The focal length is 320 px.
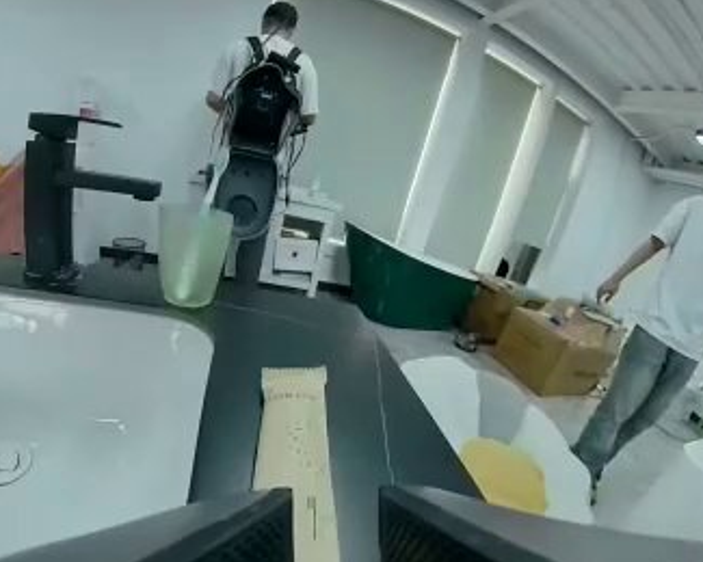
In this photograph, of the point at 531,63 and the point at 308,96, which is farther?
the point at 531,63

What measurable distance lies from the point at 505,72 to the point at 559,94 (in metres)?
0.670

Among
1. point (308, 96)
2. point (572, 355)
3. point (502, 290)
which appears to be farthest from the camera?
point (502, 290)

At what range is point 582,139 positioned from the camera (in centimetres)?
329.4

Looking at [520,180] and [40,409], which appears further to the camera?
[520,180]

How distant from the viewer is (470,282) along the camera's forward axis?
266.7cm

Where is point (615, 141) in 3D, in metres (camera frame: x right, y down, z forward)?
(3.146, -1.781, 3.279)

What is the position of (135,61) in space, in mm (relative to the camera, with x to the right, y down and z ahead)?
(-1554, -1680, 1969)

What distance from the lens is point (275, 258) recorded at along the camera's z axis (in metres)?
2.234

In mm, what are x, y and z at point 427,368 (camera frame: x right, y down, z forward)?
(304, 344, 1249)

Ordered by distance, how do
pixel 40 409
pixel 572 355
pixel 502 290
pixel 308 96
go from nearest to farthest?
pixel 40 409
pixel 308 96
pixel 572 355
pixel 502 290

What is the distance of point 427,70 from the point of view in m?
2.739

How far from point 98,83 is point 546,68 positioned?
12.656ft

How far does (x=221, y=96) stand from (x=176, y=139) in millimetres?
999

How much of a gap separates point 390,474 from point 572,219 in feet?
13.707

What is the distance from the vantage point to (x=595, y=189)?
339.1cm

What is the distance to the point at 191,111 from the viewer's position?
87.36 inches

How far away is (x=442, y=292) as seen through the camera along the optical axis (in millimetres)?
2600

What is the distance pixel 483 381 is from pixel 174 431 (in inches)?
52.13

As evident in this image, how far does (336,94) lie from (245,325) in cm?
280.5

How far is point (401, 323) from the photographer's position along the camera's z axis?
2588mm

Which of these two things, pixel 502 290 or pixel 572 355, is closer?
pixel 572 355

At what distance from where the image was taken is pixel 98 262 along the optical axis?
224.5 cm
